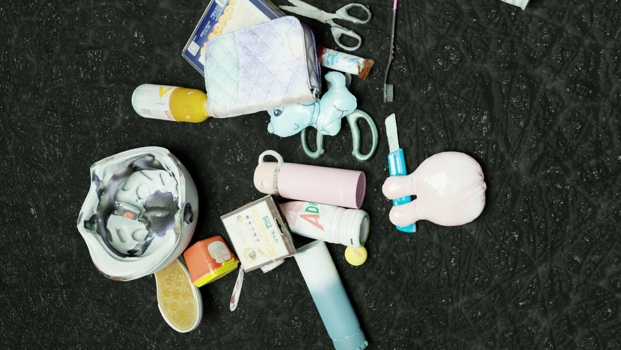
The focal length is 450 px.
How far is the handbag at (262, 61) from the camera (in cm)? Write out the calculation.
Opposite edges: (204, 78), (316, 54)
Real size ≈ 18.9 cm
Apparent size = sqrt((316 - 204)^2 + (78 - 54)^2) = 115 px
Depth = focal length * real size / apparent size = 450 * 18.9 / 115 = 74.0 cm
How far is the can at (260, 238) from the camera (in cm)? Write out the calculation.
Opposite edges: (246, 204), (269, 264)
Real size ≈ 12.5 cm
Apparent size = sqrt((269 - 246)^2 + (264 - 204)^2) = 64 px
Depth = focal length * real size / apparent size = 450 * 12.5 / 64 = 87.9 cm
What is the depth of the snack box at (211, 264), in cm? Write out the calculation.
Opposite edges: (191, 281), (238, 259)
Real size ≈ 10.6 cm
Apparent size = sqrt((238 - 191)^2 + (281 - 259)^2) = 52 px
Depth = focal length * real size / apparent size = 450 * 10.6 / 52 = 91.7 cm
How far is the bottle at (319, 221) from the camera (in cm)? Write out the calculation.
Opposite edges: (280, 209), (370, 222)
Real size ≈ 16.4 cm
Apparent size = sqrt((370 - 280)^2 + (222 - 209)^2) = 91 px
Depth = focal length * real size / apparent size = 450 * 16.4 / 91 = 81.1 cm
